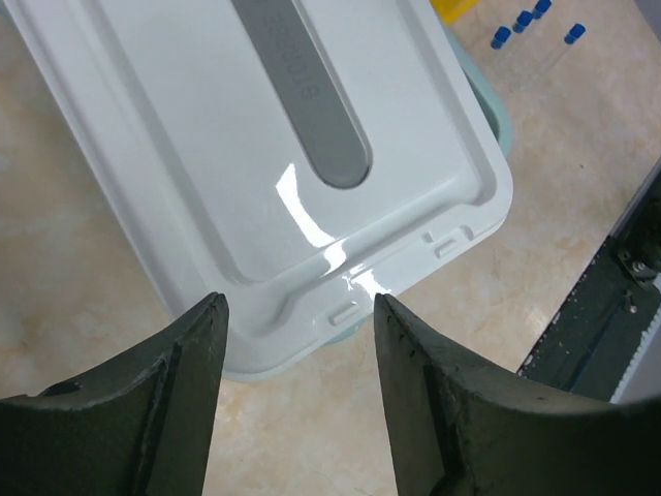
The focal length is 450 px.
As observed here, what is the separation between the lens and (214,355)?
4.88 inches

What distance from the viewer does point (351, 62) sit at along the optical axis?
244 millimetres

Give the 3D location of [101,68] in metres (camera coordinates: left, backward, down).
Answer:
(0.098, -0.183, -0.077)

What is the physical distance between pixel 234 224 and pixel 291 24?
11.0 cm

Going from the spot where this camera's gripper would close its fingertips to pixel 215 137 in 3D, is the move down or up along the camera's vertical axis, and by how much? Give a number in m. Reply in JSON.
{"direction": "up", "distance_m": 0.071}

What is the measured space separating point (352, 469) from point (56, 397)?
36.3 cm

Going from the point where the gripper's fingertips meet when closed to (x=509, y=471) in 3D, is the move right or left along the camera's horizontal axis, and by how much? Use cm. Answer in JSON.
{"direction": "right", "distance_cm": 3.3}

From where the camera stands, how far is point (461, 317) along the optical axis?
1.486ft

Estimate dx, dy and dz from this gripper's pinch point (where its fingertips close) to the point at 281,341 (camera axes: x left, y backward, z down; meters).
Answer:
(0.012, -0.051, 0.023)

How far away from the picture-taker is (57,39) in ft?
0.581

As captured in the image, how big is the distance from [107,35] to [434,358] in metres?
0.192

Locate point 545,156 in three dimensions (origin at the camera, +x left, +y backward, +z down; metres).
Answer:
(-0.251, -0.538, -0.107)

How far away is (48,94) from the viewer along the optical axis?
314 millimetres

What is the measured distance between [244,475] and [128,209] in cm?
25.2

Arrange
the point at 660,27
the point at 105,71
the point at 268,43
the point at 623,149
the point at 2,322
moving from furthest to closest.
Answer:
1. the point at 660,27
2. the point at 623,149
3. the point at 2,322
4. the point at 268,43
5. the point at 105,71

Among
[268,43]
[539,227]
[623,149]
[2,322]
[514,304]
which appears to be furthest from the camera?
[623,149]

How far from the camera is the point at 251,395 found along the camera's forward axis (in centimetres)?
35.2

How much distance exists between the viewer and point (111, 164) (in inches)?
7.06

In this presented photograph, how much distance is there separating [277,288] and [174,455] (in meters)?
0.127

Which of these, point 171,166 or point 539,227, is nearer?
point 171,166

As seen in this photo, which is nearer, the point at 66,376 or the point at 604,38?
the point at 66,376

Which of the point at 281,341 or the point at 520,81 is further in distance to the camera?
the point at 520,81

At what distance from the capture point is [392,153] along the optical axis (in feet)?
0.819

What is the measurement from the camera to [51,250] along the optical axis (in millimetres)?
303

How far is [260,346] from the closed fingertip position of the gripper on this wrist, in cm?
5.7

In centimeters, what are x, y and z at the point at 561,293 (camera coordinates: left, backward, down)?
(-25.9, -51.9, 5.2)

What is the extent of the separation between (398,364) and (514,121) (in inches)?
19.10
